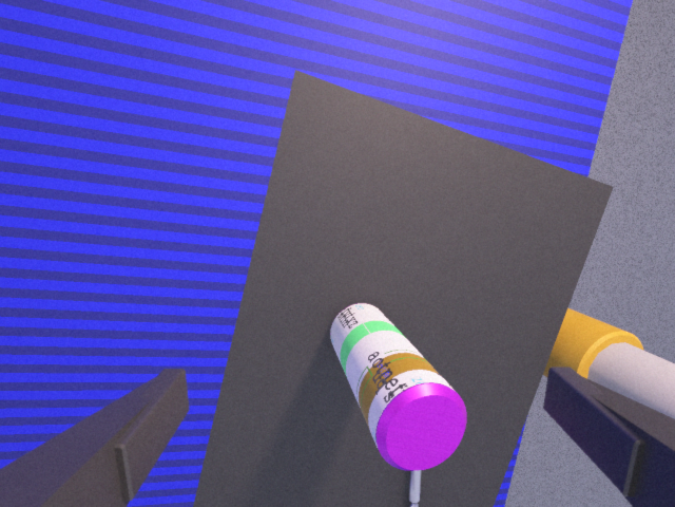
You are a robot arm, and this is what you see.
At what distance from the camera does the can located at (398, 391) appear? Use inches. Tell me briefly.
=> The depth is 6.9 inches.
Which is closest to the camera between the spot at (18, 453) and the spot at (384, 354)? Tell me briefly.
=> The spot at (384, 354), I think.
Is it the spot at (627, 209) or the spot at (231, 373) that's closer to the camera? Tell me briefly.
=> I'd say the spot at (231, 373).
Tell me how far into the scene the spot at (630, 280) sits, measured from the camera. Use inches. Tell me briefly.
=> 51.9 inches from the camera.
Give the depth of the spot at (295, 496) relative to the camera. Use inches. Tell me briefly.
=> Roughly 12.8 inches.
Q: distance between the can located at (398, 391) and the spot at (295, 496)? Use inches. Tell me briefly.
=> 9.2 inches
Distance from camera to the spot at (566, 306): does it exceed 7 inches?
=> Yes
